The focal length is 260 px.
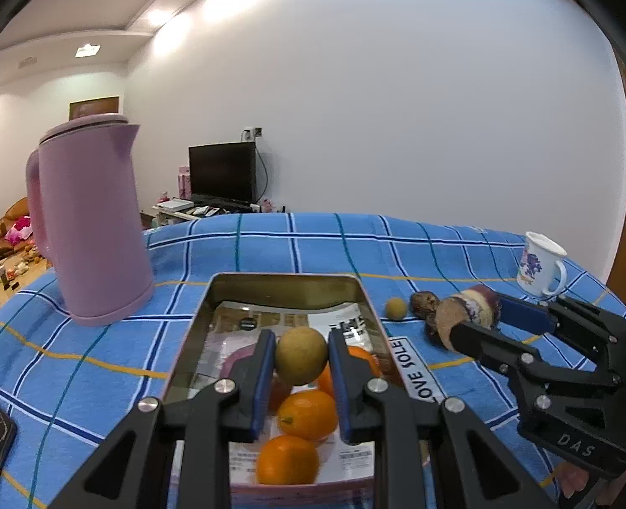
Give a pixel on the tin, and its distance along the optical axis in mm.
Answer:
(199,321), 192 mm

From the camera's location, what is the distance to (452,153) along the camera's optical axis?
1.117 meters

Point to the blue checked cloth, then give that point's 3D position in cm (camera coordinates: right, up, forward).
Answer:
(309, 246), at (-0.6, 1.2, 36.4)

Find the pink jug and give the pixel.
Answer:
(89, 225)

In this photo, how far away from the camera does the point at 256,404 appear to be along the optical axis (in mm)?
69

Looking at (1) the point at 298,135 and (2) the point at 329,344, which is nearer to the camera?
(2) the point at 329,344

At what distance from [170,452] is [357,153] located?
1.514m

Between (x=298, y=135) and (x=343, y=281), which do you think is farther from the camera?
(x=298, y=135)

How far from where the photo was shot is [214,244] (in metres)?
0.347

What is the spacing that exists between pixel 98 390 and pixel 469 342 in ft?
0.879

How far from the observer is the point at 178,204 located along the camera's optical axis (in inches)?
76.96

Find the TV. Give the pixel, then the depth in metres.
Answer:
[223,172], 1.780 metres

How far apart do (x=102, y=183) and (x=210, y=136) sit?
208.7 cm

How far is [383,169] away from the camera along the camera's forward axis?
4.415 feet

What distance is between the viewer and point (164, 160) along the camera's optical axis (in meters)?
2.390

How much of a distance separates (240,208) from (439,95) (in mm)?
1453

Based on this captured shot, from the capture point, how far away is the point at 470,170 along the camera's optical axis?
1091 mm

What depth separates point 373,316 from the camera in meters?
0.205

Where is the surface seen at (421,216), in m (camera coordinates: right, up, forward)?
(0.594, 0.217, 1.315)

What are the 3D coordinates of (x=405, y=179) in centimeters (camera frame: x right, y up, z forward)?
(50.5, 41.1, 129.9)

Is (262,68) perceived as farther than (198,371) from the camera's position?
Yes
